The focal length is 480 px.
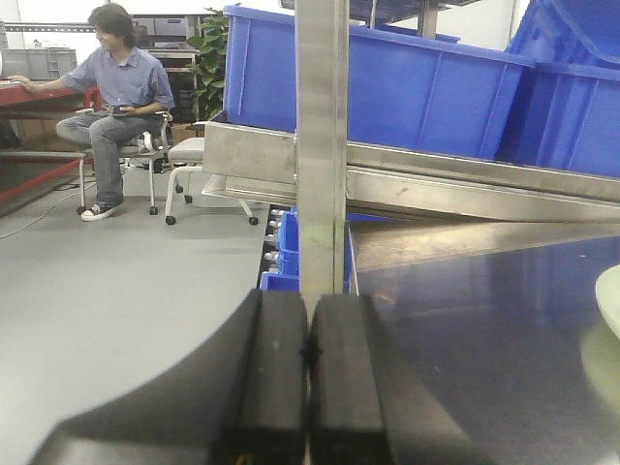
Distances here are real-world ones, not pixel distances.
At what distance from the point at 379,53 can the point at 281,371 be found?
0.704 metres

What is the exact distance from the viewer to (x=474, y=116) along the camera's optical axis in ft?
2.476

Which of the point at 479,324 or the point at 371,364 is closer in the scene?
the point at 371,364

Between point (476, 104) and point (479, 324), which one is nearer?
point (479, 324)

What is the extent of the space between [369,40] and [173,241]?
2.138m

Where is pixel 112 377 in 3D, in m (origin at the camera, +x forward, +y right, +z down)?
(1.559, -0.600, 0.536)

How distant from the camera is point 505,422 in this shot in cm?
28.1

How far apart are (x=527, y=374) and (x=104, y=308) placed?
1.912m

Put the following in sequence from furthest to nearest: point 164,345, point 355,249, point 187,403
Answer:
point 164,345, point 355,249, point 187,403

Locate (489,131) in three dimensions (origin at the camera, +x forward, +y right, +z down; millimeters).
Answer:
(760, 301, -127)

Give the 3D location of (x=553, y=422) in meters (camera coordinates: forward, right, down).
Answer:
(0.281, 0.148, 0.123)

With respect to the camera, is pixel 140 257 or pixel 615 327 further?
pixel 140 257

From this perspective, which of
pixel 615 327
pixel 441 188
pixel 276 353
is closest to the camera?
pixel 276 353

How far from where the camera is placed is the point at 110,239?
2.716 metres

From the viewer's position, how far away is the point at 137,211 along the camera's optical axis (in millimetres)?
3183

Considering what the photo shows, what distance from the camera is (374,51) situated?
0.725 m

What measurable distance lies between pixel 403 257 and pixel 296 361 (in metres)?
0.455

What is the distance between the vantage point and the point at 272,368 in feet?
0.281

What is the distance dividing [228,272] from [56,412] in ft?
3.158

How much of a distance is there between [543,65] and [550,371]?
0.544 m

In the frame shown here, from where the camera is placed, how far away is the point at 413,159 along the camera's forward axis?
2.155 feet

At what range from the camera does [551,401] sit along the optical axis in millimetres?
300

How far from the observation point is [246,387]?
0.258ft
